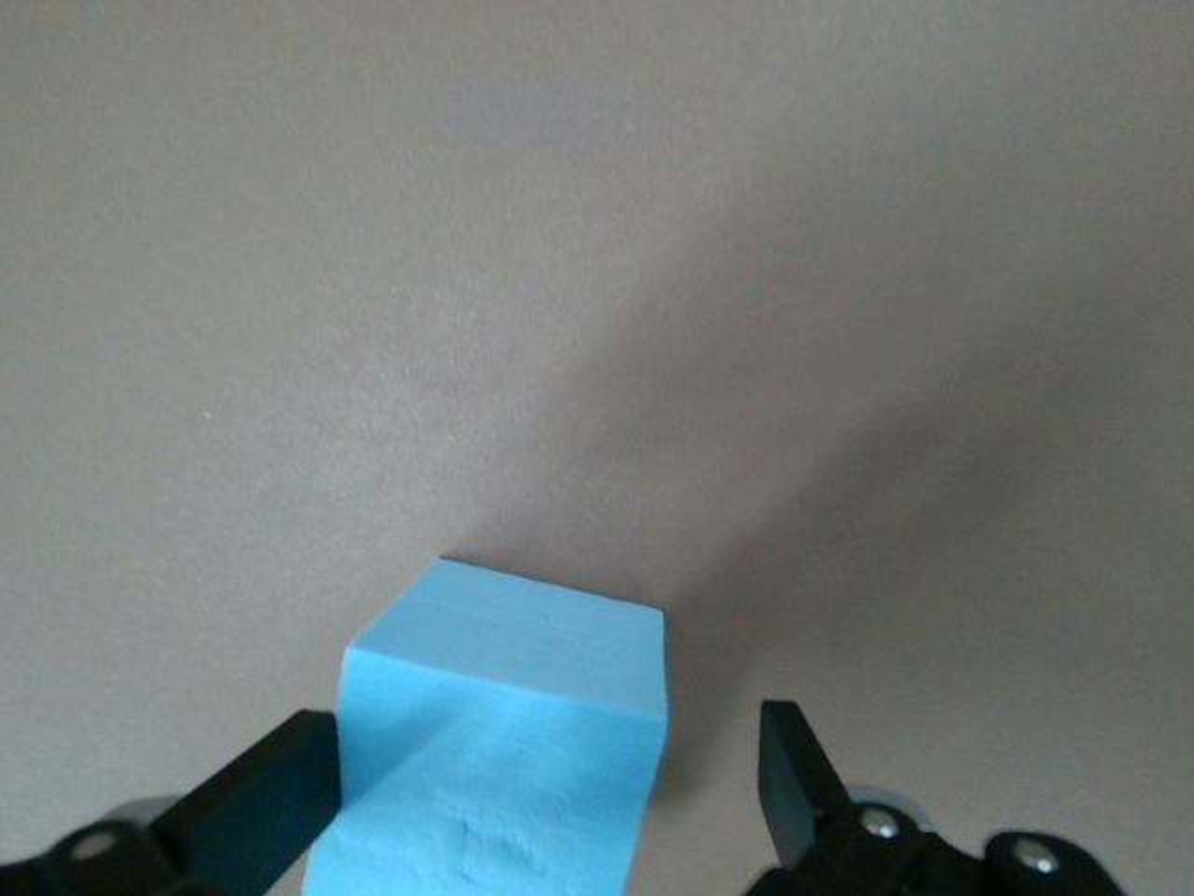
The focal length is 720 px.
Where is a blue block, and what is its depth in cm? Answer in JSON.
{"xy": [504, 704], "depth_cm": 13.5}
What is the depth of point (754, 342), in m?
0.177
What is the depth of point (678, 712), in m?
0.187
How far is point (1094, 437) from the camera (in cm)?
17.5
